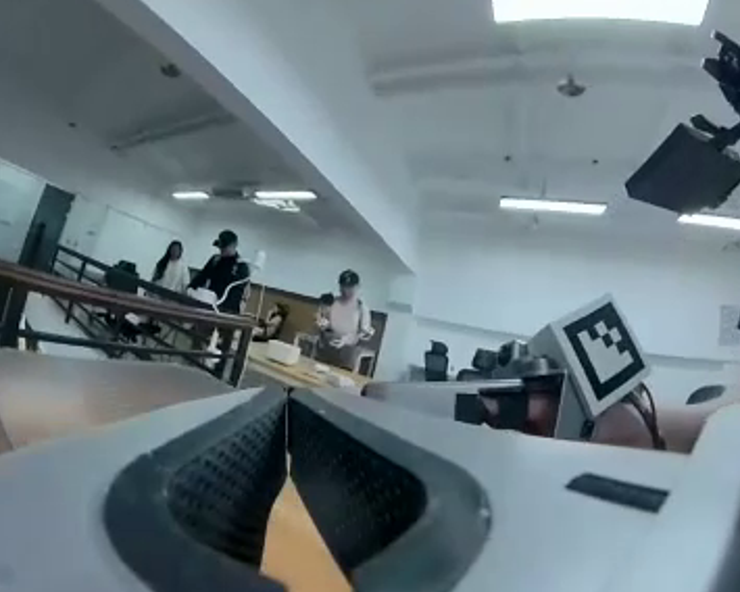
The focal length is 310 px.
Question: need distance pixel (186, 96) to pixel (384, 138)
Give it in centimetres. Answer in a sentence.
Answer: Pixel (384, 138) lies at a distance from pixel (186, 96) of about 276.3 cm.

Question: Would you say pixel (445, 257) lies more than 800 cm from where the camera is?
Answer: No

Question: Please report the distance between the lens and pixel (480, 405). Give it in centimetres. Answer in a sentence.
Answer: Pixel (480, 405) lies at roughly 20.0 cm from the camera.

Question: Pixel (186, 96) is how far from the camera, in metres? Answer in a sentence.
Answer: Seen from the camera, pixel (186, 96) lies at a depth of 3.172 m.

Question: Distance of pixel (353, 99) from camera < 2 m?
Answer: No

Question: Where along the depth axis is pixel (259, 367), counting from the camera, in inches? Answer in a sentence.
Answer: Pixel (259, 367) appears at a camera distance of 78.9 in.

